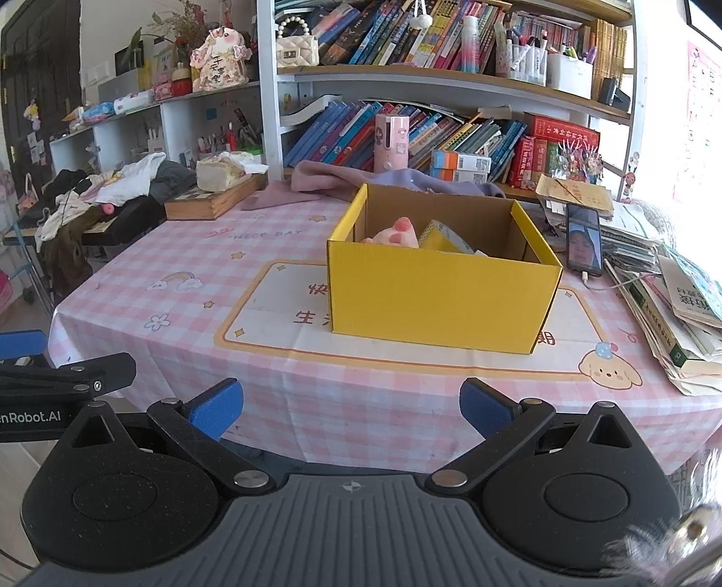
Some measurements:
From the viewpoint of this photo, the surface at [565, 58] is 49.5 cm away.
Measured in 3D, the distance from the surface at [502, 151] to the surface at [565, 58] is 31.7 cm.
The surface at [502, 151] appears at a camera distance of 75.1 cm.
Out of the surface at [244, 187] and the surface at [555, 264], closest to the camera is the surface at [555, 264].
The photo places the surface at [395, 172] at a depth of 71.1 cm.
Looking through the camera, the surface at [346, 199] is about 75.8 cm away.
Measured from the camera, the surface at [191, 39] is 74.2 cm away.
